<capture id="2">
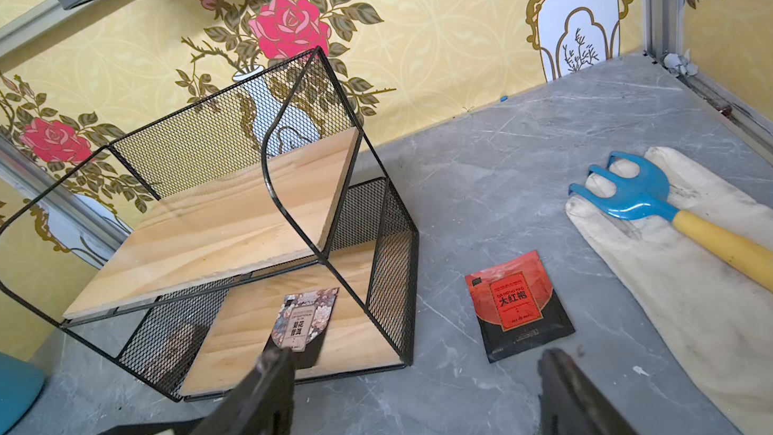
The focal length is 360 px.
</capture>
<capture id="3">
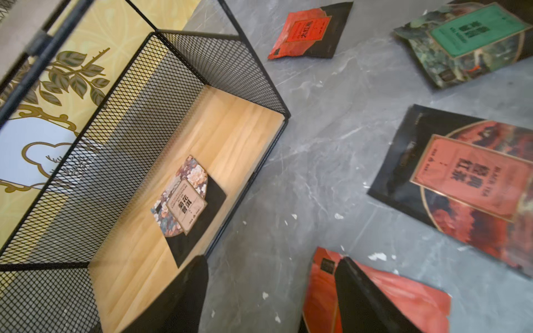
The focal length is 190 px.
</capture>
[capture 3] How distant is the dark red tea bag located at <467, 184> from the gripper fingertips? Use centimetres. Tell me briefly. Estimated at 13.6 centimeters.
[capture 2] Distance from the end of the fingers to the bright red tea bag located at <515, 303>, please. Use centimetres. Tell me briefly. The bright red tea bag located at <515, 303> is 27.4 centimeters away.
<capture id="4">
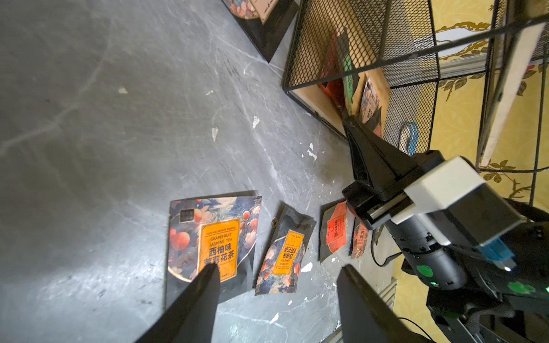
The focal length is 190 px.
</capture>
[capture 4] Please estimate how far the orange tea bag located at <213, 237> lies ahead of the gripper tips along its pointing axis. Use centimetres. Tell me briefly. That'd be 5.4 centimeters.
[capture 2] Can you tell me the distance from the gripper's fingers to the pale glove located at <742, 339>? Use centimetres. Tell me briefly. Close to 29.8 centimeters.
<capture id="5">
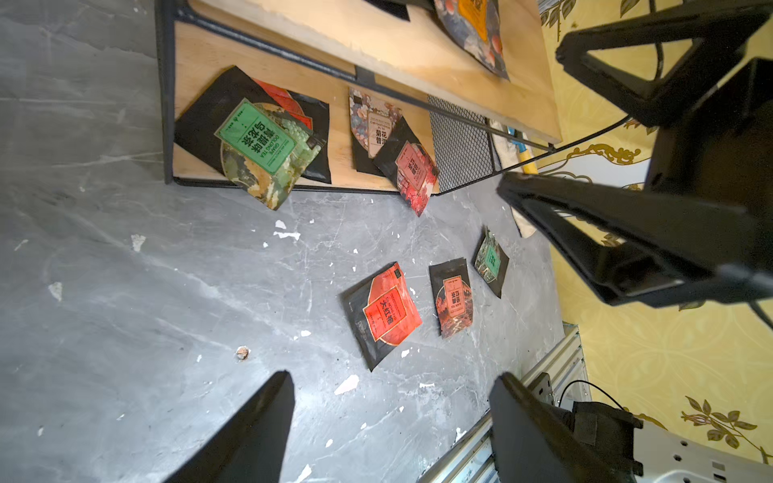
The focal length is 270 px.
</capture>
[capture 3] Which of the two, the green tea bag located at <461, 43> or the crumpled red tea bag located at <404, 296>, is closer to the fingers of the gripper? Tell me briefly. The crumpled red tea bag is nearest.
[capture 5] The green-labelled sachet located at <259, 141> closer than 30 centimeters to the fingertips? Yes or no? Yes
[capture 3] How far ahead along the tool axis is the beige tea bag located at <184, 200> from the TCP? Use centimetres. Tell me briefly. About 10.2 centimeters.
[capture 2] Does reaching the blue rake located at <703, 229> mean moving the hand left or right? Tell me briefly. Right, I think.
